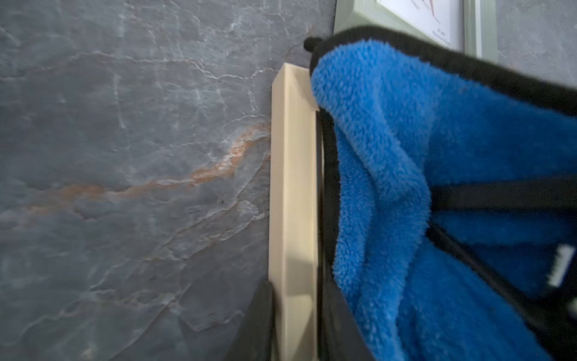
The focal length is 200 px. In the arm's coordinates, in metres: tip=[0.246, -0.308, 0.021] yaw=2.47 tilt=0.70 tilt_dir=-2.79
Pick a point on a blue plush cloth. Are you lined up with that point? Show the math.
Blue plush cloth: at (425, 128)
Where the gripper would land, going straight down: (289, 292)
Gap right in the image ≈ 0.048 m
Gap up in the image ≈ 0.068 m
Image right, in the arm's axes = (cos(yaw), sin(yaw)) = (cos(2.47), sin(2.47)) = (-0.783, 0.622)
Image up, in the arm's axes = (-sin(yaw), cos(yaw)) = (-0.622, -0.783)
Move = gap right · image right + gap up · image up = 0.048 · (-0.783, 0.622) + 0.068 · (-0.622, -0.783) = (-0.080, -0.023) m
Target = tip + move = (0.246, -0.308) + (-0.080, -0.023) = (0.166, -0.331) m
Length of the move = √((-0.080)² + (-0.023)²) = 0.083 m
Lined up (within 0.02 m)? 0.083 ≥ 0.02, so no
